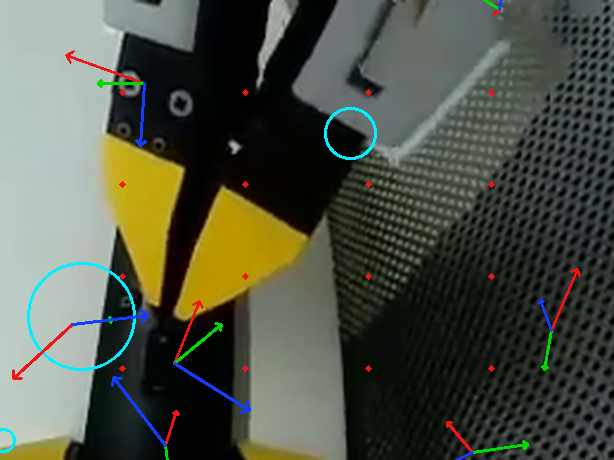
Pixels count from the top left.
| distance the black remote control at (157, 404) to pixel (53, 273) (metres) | 0.081 |
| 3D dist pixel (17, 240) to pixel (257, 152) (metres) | 0.113 |
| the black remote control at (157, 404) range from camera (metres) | 0.111 |
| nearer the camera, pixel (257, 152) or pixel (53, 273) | pixel (257, 152) |
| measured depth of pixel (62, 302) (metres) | 0.158 |
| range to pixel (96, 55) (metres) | 0.233 |
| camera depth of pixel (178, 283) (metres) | 0.144 |
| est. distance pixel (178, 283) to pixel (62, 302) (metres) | 0.049 |
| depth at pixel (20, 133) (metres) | 0.193 |
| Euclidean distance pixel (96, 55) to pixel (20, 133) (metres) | 0.066 |
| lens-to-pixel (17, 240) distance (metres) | 0.166 |
